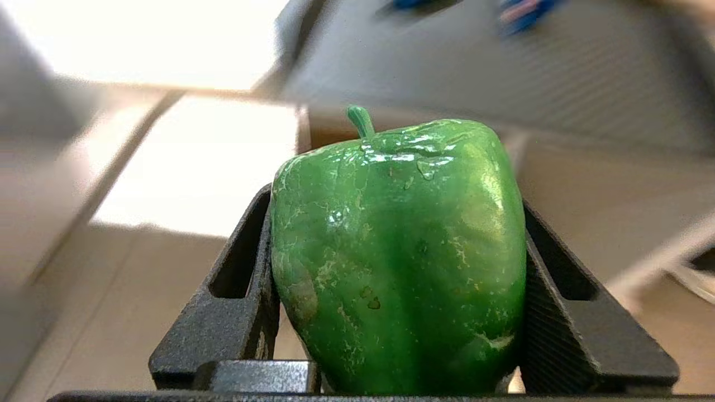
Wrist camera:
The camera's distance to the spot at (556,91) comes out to 331mm.
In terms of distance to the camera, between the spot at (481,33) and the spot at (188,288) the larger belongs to the spot at (188,288).
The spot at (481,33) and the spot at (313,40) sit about 182mm from each other.
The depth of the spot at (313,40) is 383mm.
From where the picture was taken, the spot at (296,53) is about 361mm away.
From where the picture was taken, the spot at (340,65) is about 359mm away.
